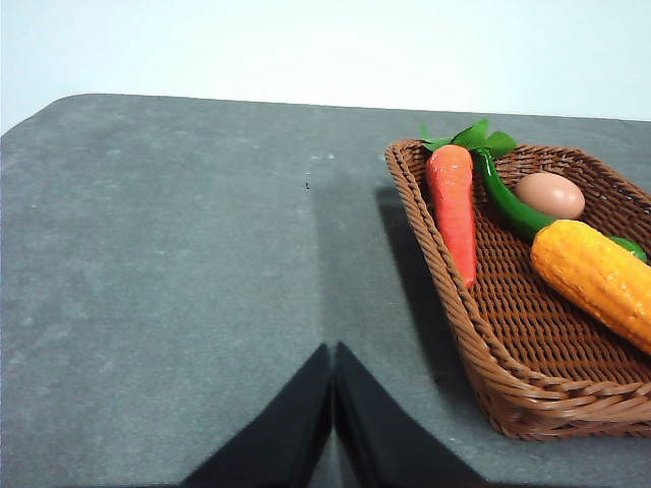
**Question:** Should a stitched panorama frame go on the left or right edge to reveal more space on the side of the gripper opposite the corn? Format: JSON
**Answer:** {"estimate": "left"}

**Question:** Using clock directions with 12 straight ahead, is the brown wicker basket seen at (595, 388) nearer 9 o'clock or 3 o'clock for someone behind the camera facing the same way? Format: JSON
**Answer:** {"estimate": "3 o'clock"}

